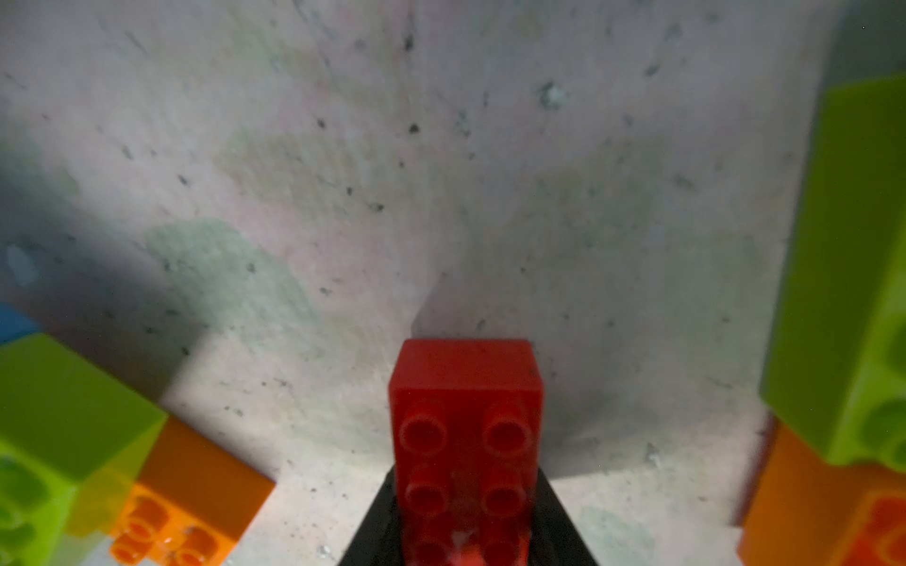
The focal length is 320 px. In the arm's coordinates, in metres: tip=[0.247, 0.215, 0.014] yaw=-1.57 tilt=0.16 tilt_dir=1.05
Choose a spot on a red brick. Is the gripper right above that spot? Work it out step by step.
Red brick: at (465, 441)
Where the gripper would land: (459, 474)
Gap right in the picture: about 0.003 m
Gap up in the picture: about 0.030 m
Picture right, in the arm's axes = (cos(yaw), sin(yaw)) = (cos(-1.57), sin(-1.57)) = (0.001, -1.000)
Picture up, in the arm's axes = (-sin(yaw), cos(yaw)) = (1.000, 0.001)
Move = gap right * picture right + gap up * picture up = 0.003 * (0.001, -1.000) + 0.030 * (1.000, 0.001) = (0.030, -0.003) m
Target = tip + move = (0.247, 0.215) + (0.030, -0.003) = (0.277, 0.212) m
Length of the move = sqrt(0.030^2 + (-0.003)^2) = 0.030 m
Lined up (within 0.02 m)? 0.030 >= 0.02, so no
